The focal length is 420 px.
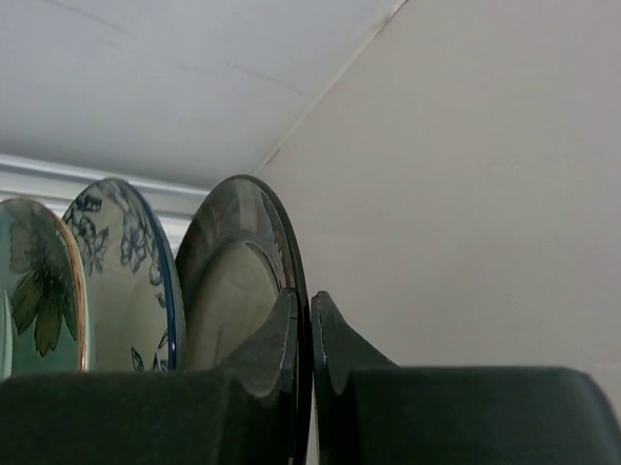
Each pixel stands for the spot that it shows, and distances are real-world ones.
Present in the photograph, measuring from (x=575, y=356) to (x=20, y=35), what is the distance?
437mm

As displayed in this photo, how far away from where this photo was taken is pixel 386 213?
0.358m

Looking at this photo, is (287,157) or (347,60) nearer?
(347,60)

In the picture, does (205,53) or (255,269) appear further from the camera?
(205,53)

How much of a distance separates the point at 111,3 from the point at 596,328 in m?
0.388

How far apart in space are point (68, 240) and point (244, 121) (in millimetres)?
288

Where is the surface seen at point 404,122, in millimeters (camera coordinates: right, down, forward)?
(80, -93, 351)

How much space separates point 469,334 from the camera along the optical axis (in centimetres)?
29.0

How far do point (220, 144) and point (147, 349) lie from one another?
30.9 cm

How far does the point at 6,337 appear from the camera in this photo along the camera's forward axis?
0.527 ft

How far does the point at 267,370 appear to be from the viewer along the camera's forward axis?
3.10 inches

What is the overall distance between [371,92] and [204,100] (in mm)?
161

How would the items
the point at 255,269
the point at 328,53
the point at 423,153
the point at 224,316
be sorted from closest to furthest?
the point at 255,269
the point at 224,316
the point at 423,153
the point at 328,53

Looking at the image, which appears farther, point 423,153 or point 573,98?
point 423,153

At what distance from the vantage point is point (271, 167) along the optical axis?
1.646 ft

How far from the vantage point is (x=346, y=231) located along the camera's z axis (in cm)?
39.3

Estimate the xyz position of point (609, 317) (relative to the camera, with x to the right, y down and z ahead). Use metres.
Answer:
(0.168, 0.047, 0.228)

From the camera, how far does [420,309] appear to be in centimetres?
32.3

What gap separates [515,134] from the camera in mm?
278

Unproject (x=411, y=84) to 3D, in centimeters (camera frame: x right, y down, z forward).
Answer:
(8.4, -12.4, 34.8)

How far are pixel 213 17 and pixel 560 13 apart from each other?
0.819 ft

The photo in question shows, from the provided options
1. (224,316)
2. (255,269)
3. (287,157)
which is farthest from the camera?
(287,157)

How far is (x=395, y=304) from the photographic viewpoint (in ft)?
1.122
